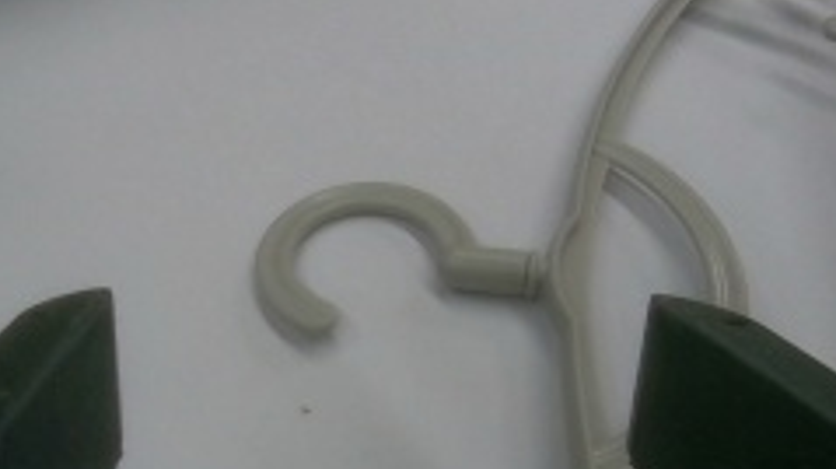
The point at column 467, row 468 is 0.0cm above the tabletop.
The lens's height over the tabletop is 17.9cm.
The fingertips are 8.7cm off the tabletop.
